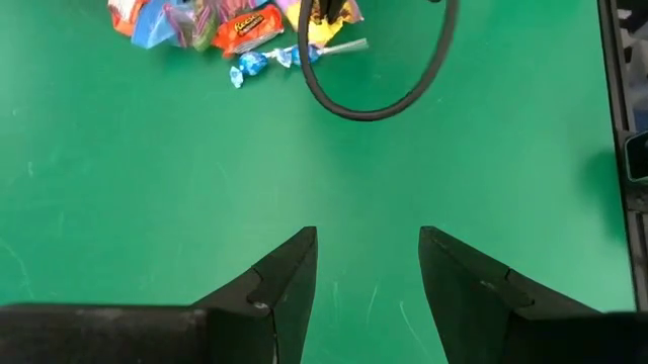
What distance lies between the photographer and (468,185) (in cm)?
28.7

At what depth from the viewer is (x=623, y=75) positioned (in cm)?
33.2

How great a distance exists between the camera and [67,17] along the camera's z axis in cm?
33.5

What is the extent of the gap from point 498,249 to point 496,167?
7.5cm

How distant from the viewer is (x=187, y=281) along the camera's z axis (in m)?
0.250

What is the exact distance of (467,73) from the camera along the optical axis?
0.330 meters

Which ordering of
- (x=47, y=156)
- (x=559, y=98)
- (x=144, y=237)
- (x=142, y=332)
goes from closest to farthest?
(x=142, y=332), (x=144, y=237), (x=47, y=156), (x=559, y=98)

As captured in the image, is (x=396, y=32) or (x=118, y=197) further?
(x=396, y=32)

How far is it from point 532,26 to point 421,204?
25.0cm

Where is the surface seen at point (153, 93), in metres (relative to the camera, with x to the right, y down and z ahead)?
(-0.164, -0.087, 0.307)

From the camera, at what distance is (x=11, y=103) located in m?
0.297

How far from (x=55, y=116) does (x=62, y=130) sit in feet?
0.059

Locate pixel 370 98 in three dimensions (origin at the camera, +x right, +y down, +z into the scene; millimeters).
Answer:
(41, -83, 314)

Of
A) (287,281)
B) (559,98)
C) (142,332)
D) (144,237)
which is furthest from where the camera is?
(559,98)

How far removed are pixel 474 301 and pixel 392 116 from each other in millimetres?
258

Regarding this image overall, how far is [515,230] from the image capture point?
0.275m

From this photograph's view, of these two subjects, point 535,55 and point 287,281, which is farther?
point 535,55

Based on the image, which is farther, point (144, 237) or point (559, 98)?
point (559, 98)

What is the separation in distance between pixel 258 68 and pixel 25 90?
21.7 centimetres

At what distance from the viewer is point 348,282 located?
0.836 ft

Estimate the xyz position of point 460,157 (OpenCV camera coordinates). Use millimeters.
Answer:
(121, -26, 297)

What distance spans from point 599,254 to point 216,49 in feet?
1.297

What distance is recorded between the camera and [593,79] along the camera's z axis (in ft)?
1.094
